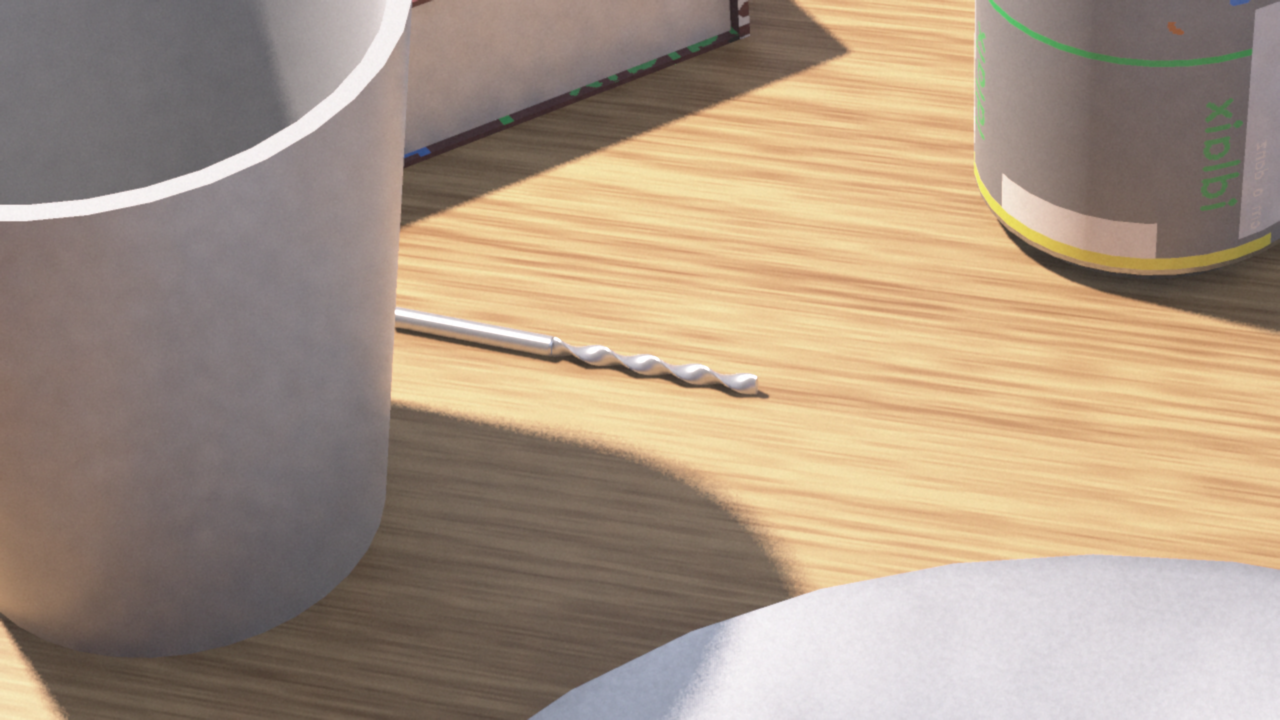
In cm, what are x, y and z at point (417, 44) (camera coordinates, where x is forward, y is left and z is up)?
(50.9, 3.5, 4.9)

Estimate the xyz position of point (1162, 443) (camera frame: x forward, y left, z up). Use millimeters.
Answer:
(459, -73, -12)

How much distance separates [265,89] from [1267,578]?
151mm

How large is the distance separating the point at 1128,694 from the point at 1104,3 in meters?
0.10

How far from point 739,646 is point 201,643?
2.97 inches

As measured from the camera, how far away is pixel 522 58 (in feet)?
1.71

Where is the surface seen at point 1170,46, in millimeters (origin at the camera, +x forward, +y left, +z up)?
(454, -74, 44)

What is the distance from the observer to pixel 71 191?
0.46 meters

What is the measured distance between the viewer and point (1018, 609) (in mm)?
415

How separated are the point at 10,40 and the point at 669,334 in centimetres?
10.6

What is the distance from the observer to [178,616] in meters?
0.43

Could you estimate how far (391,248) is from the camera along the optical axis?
0.42m

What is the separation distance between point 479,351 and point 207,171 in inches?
4.29

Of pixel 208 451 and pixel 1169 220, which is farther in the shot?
pixel 1169 220

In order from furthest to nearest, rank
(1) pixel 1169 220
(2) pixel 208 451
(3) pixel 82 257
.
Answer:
(1) pixel 1169 220
(2) pixel 208 451
(3) pixel 82 257

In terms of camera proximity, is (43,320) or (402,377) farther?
(402,377)

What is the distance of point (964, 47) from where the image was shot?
53.5cm

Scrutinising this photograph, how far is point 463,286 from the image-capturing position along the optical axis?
0.49 meters

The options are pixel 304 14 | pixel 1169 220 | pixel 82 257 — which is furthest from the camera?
pixel 1169 220

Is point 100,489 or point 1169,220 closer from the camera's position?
point 100,489

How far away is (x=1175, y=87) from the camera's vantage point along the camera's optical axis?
0.46 m

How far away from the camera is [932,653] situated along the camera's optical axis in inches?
16.21

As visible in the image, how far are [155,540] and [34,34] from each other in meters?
0.08
